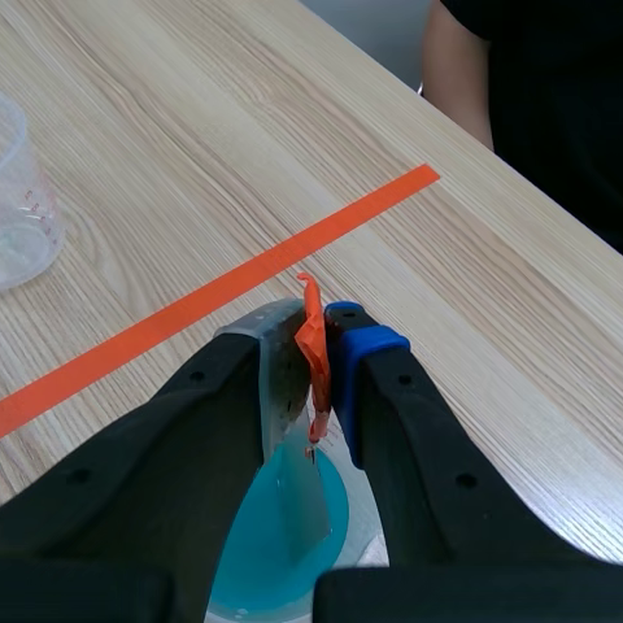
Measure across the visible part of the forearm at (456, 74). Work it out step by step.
Real size: about 7.8 cm
Edge pixels: (424, 76), (487, 73)
Size in the image = sqrt((487 - 424)^2 + (76 - 73)^2) = 63 px
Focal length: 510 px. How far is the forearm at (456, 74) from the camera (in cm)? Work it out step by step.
Depth = focal length * real size / size in the image = 510 * 7.8 / 63 = 63.1 cm
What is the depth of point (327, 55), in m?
0.486
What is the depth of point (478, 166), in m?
0.435
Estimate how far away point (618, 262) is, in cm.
40.1
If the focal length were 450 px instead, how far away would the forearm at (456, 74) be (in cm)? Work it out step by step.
Depth = focal length * real size / size in the image = 450 * 7.8 / 63 = 55.7 cm
